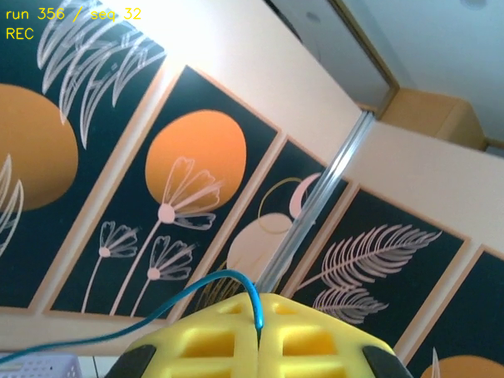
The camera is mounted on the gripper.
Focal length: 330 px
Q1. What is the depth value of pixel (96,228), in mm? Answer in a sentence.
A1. Pixel (96,228) sits 699 mm from the camera.

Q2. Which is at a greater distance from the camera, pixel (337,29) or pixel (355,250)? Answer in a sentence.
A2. From the camera's viewpoint, the farther of pixel (337,29) and pixel (355,250) is pixel (337,29).

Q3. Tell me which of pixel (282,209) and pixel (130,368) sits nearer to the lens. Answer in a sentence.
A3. In the comparison between pixel (282,209) and pixel (130,368), the closer to the camera is pixel (130,368).

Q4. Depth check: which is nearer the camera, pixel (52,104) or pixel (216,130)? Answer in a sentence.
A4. Weighing pixel (52,104) against pixel (216,130) for camera distance, the nearer is pixel (52,104).

